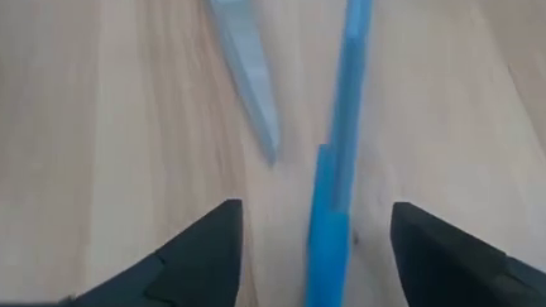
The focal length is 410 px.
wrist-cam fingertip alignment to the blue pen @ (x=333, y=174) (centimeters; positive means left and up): (-0.3, +0.5)
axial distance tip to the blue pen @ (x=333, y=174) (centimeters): 1.8
